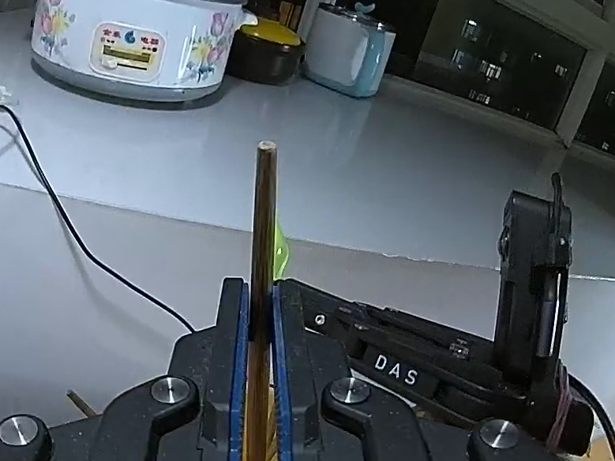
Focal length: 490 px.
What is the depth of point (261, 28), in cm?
77.1
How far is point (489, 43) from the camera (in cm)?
116.0
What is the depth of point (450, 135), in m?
0.91
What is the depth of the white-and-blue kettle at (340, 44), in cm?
94.5
